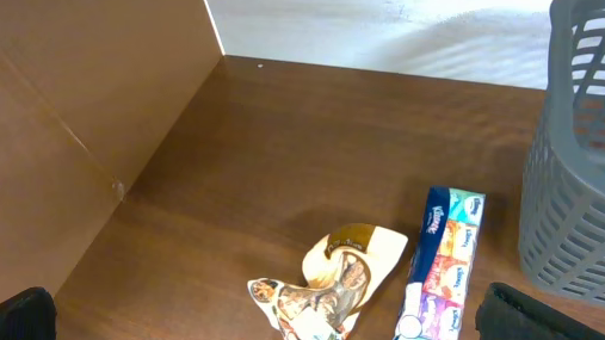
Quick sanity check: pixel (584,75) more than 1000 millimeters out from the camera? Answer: No.
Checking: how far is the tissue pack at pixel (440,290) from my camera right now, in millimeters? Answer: 471
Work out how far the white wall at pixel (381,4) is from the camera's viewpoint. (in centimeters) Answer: 69.0
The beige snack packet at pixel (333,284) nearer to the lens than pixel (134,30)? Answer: Yes.
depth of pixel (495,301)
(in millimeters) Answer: 92
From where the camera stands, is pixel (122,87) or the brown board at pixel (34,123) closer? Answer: brown board at pixel (34,123)
